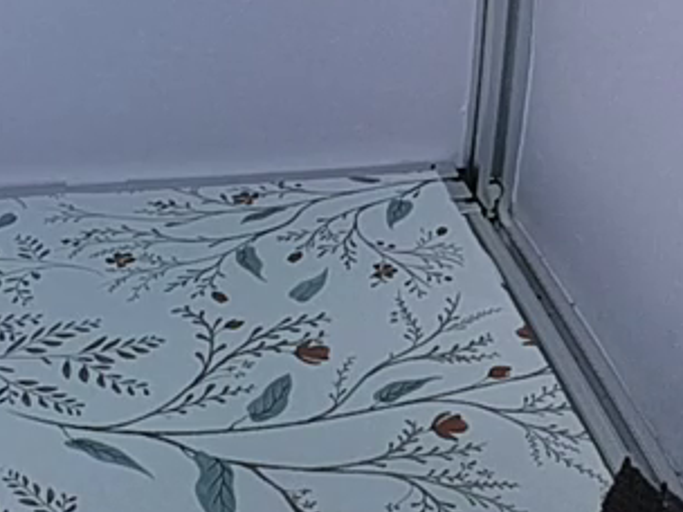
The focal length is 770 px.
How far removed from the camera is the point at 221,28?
1.512 feet

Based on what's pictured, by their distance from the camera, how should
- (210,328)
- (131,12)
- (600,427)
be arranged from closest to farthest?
1. (600,427)
2. (210,328)
3. (131,12)

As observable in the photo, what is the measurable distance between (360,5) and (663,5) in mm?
210

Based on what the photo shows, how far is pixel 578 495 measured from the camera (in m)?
0.283

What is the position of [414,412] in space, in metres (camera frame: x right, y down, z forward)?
(0.031, 0.066, 0.321)

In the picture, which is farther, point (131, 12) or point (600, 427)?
point (131, 12)

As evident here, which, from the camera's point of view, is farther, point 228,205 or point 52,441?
point 228,205

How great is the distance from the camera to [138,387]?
0.327 m

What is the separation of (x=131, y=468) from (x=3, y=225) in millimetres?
211

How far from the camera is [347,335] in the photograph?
36.3 centimetres

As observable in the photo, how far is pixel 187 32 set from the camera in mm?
458

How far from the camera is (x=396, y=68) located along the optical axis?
0.499 meters

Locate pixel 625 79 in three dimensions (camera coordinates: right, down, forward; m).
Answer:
(0.145, -0.085, 0.363)

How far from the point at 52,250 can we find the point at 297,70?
19.4cm

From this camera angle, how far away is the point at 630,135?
364 millimetres

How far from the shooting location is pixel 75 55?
1.484 ft

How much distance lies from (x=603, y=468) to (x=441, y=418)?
7.1 cm

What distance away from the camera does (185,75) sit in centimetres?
47.4

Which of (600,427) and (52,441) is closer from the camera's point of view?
(52,441)

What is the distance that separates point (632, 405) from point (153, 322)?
230mm

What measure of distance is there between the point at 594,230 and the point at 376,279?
12.6cm

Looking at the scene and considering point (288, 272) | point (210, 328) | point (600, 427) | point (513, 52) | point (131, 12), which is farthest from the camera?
point (513, 52)

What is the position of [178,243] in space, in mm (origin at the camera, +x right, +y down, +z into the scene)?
(-91, -6, 421)
